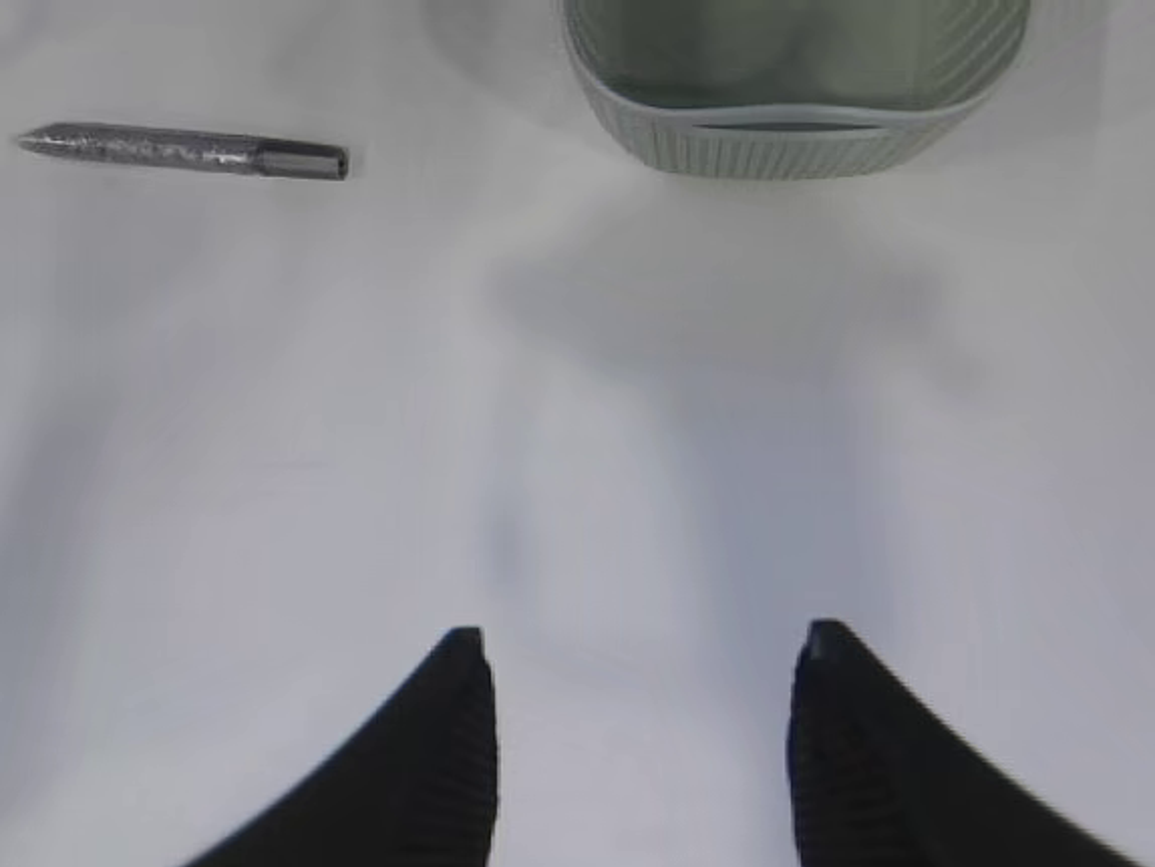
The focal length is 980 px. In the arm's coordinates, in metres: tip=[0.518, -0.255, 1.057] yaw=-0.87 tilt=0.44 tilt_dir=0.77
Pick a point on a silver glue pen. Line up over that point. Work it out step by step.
Silver glue pen: pixel (182, 149)
Going straight down, the gripper lands at: (647, 517)
Gap right in the picture ≈ -0.184 m
Gap up in the picture ≈ 0.146 m
Picture right, in the arm's axes = (cos(yaw), sin(yaw)) = (cos(-0.87), sin(-0.87)) = (0.645, -0.764)
Picture up, in the arm's axes = (-sin(yaw), cos(yaw)) = (0.764, 0.645)
Move = gap right × picture right + gap up × picture up = -0.184 × (0.645, -0.764) + 0.146 × (0.764, 0.645) = (-0.007, 0.235) m
Goal = tip + move = (0.518, -0.255) + (-0.007, 0.235) = (0.511, -0.020) m
Length of the move = √((-0.007)² + 0.235²) = 0.235 m
Lined up before the move (within 0.02 m)? 0.235 ≥ 0.02, so no
